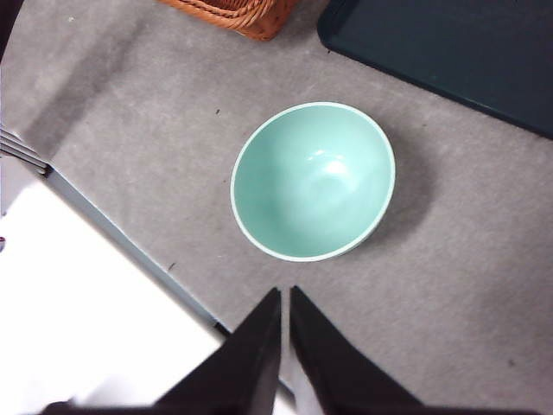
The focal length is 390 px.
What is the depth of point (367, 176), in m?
0.312
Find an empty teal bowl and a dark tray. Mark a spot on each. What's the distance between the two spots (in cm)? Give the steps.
Empty teal bowl: at (313, 181), depth ≈ 33.1 cm
Dark tray: at (449, 52), depth ≈ 32.2 cm
Difference across the image ≈ 15.3 cm
Depth difference = 33.1 − 32.2 = 0.9 cm
Total distance = √(difference across the image² + depth difference²) = √(15.3² + 0.9²) = 15.3 cm
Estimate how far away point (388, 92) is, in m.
0.334
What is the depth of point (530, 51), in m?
0.300
